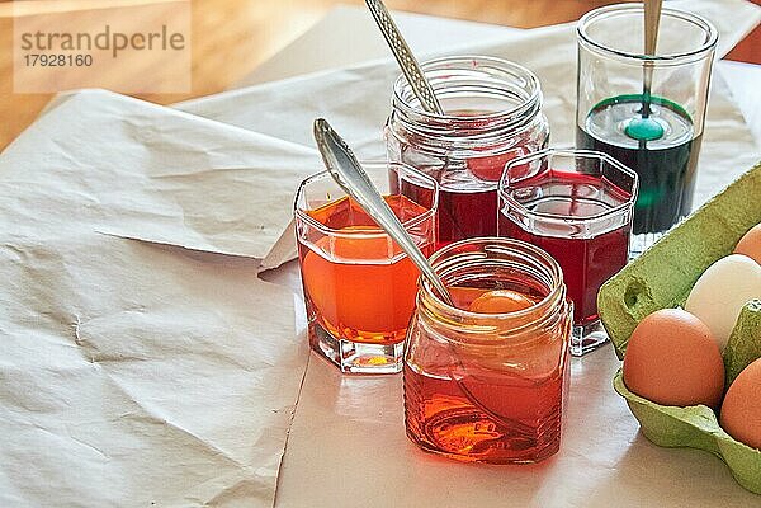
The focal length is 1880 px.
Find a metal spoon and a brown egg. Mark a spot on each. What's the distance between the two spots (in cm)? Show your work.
Metal spoon: pixel (396, 230), depth ~ 83.0 cm
Brown egg: pixel (674, 361), depth ~ 80.8 cm
Gap across the image ~ 13.2 cm
Depth gap = 83.0 - 80.8 = 2.2 cm
Straight-line distance = sqrt(gap across the image**2 + depth gap**2) = sqrt(13.2**2 + 2.2**2) = 13.4 cm
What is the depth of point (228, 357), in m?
0.902
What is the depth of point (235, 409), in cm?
86.5
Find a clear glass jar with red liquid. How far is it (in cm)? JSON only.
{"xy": [490, 354], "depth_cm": 80.5}
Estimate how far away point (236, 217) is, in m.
0.989
